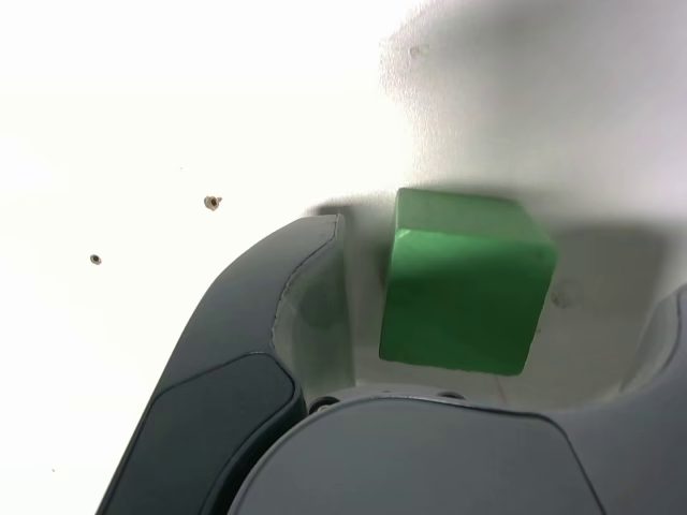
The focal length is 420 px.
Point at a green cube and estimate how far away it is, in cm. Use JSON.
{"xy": [473, 263], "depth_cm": 10.4}
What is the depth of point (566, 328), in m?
0.151
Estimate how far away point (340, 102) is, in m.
0.130
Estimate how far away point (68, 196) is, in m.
0.156
